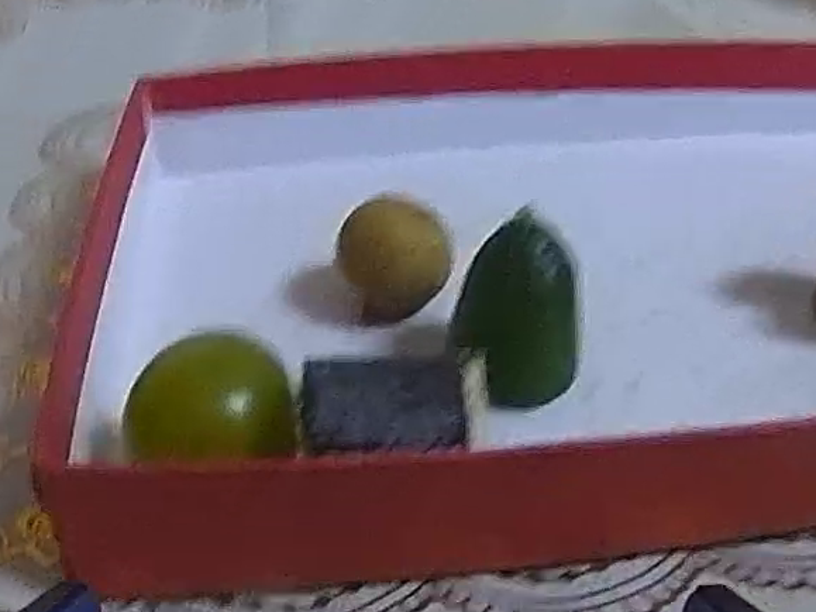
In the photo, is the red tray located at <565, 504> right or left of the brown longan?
Right.
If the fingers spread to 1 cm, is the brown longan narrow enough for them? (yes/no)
No.
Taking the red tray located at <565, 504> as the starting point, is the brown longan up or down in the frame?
Up.
